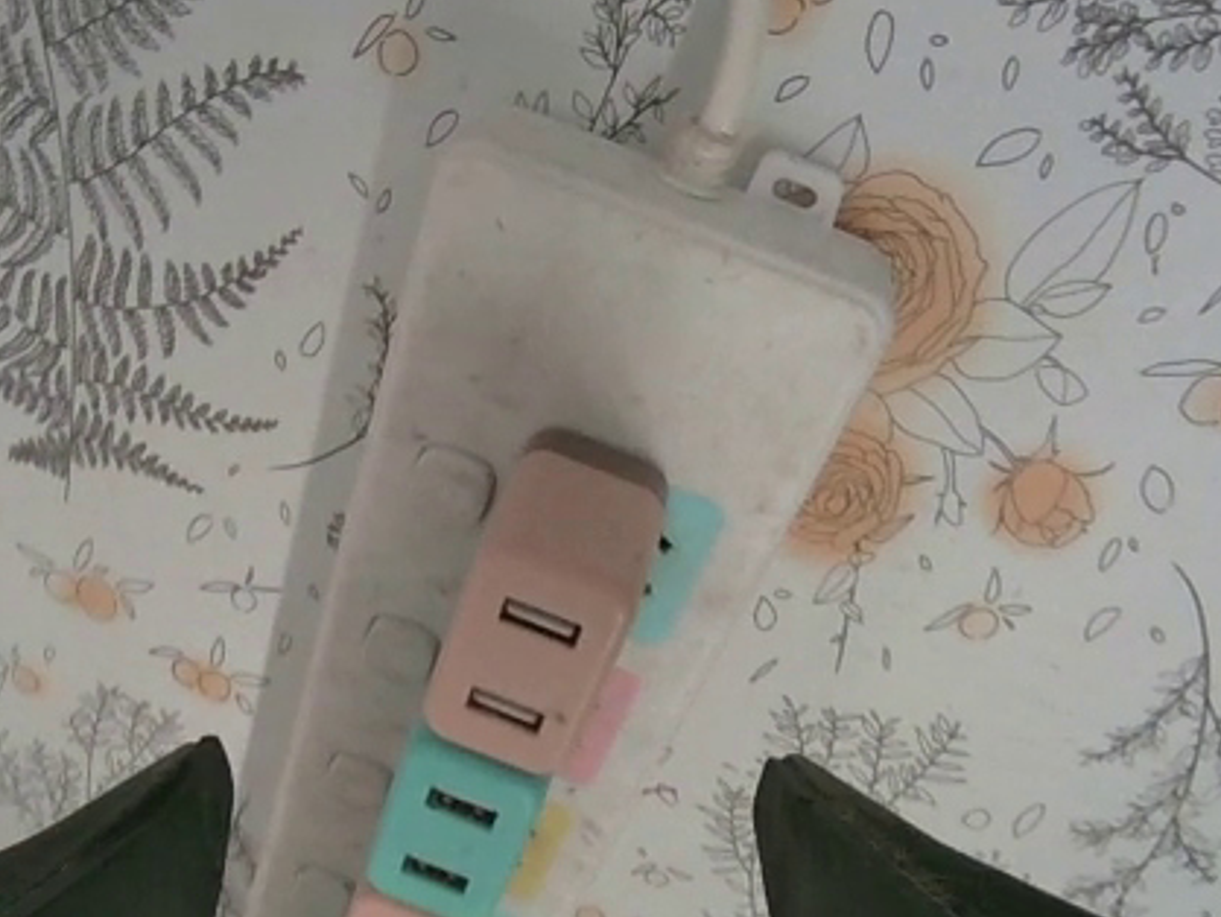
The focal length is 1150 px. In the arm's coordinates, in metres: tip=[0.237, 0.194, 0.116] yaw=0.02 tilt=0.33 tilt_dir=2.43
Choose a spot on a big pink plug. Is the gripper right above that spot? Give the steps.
Big pink plug: pixel (541, 620)
Going straight down, the gripper lands at: (546, 639)
Offset right in the image ≈ -0.001 m
Offset up in the image ≈ 0.002 m
Image right, in the arm's axes = (cos(yaw), sin(yaw)) = (cos(0.02), sin(0.02)) = (1.000, 0.020)
Image up, in the arm's axes = (-sin(yaw), cos(yaw)) = (-0.020, 1.000)
Move = offset right · image right + offset up · image up = -0.001 · (1.000, 0.020) + 0.002 · (-0.020, 1.000) = (-0.001, 0.002) m
Target = tip + move = (0.237, 0.194) + (-0.001, 0.002) = (0.236, 0.196) m
Length of the move = √((-0.001)² + 0.002²) = 0.002 m
Lined up (within 0.02 m)? 0.002 < 0.02, so yes
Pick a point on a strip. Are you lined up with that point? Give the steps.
Strip: pixel (439, 316)
Going straight down, the gripper lands at: (546, 639)
Offset right in the image ≈ -0.029 m
Offset up in the image ≈ 0.031 m
Image right, in the arm's axes = (cos(yaw), sin(yaw)) = (cos(0.02), sin(0.02)) = (1.000, 0.020)
Image up, in the arm's axes = (-sin(yaw), cos(yaw)) = (-0.020, 1.000)
Move = offset right · image right + offset up · image up = -0.029 · (1.000, 0.020) + 0.031 · (-0.020, 1.000) = (-0.030, 0.030) m
Target = tip + move = (0.237, 0.194) + (-0.030, 0.030) = (0.207, 0.224) m
Length of the move = √((-0.030)² + 0.030²) = 0.042 m
Lined up (within 0.02 m)? 0.042 ≥ 0.02, so no
